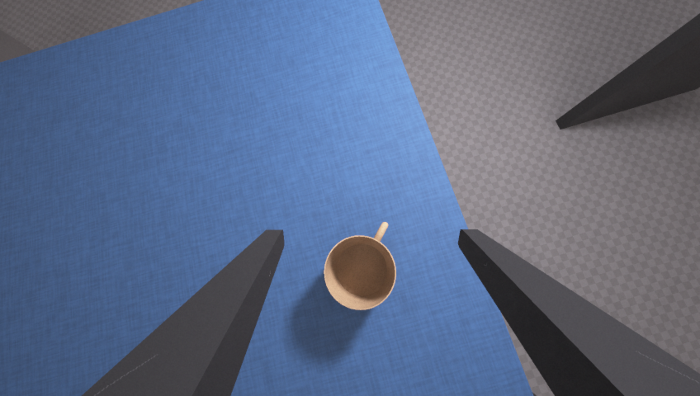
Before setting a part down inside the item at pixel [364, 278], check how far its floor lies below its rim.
0.074 meters
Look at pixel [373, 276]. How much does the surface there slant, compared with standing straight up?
90°
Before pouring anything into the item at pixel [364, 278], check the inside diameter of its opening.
0.089 meters
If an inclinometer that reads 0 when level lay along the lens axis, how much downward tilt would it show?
77°
